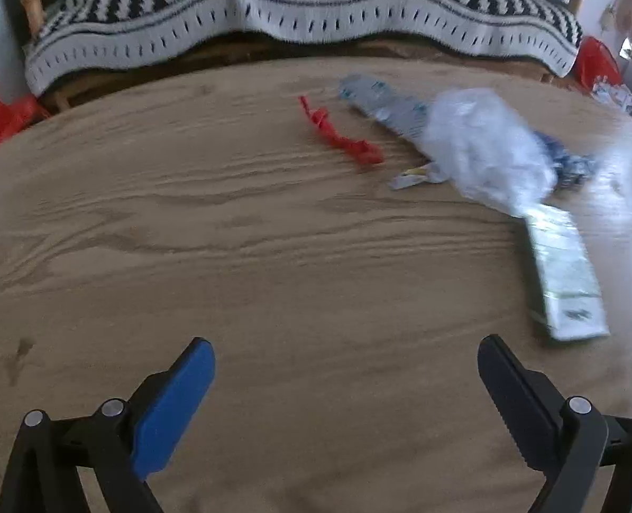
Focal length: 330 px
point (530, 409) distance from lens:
6.6 cm
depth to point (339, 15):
59.2 cm
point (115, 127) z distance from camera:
25.4 cm
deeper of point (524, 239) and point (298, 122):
point (298, 122)
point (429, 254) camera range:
19.0 cm
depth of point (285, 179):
21.8 cm
